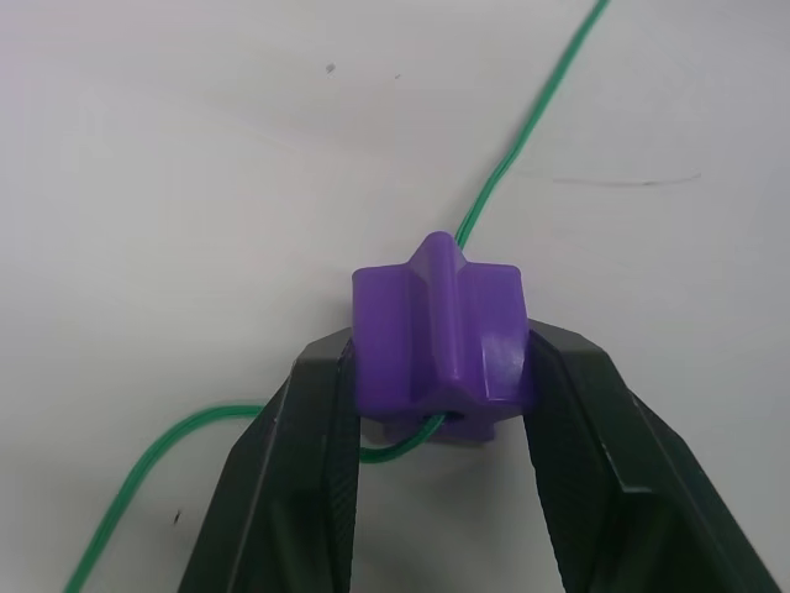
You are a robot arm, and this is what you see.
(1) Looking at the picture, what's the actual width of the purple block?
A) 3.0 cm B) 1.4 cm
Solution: A
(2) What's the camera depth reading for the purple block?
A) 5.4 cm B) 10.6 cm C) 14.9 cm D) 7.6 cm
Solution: D
